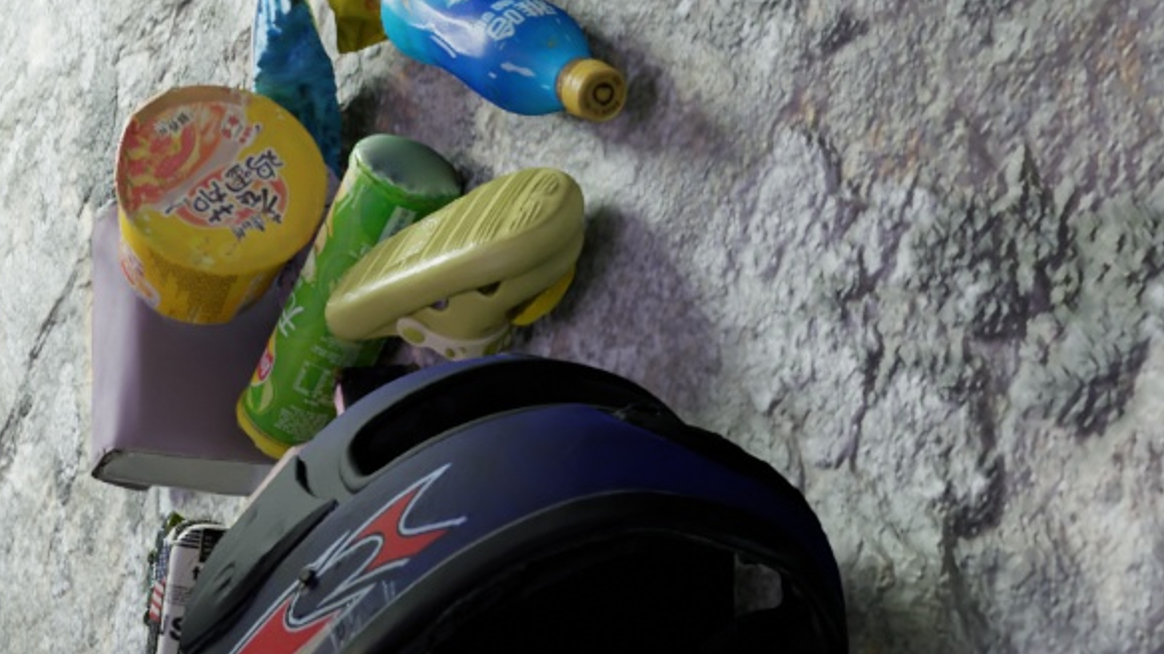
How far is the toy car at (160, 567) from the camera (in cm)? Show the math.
Opposite edges: (177, 510), (145, 622)
Actual size across the view ≈ 8.8 cm
Size in pixels = √((177 - 145)² + (622 - 510)²) = 116 px
Focal length ≈ 1830 px
Depth = focal length × actual size / size in pixels = 1830 × 8.8 / 116 = 138.8 cm
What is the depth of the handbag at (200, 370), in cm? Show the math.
Opposite edges: (114, 208), (116, 486)
Actual size across the view ≈ 19.4 cm
Size in pixels = √((116 - 114)² + (486 - 208)²) = 278 px
Depth = focal length × actual size / size in pixels = 1830 × 19.4 / 278 = 127.7 cm
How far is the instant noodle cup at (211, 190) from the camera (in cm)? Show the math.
Opposite edges: (220, 84), (220, 324)
Actual size across the view ≈ 15.7 cm
Size in pixels = 324 - 84 = 240 px
Depth = focal length × actual size / size in pixels = 1830 × 15.7 / 240 = 119.7 cm
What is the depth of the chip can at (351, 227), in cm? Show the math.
Opposite edges: (420, 143), (265, 454)
Actual size across the view ≈ 21.9 cm
Size in pixels = √((420 - 265)² + (454 - 143)²) = 347 px
Depth = focal length × actual size / size in pixels = 1830 × 21.9 / 347 = 115.5 cm
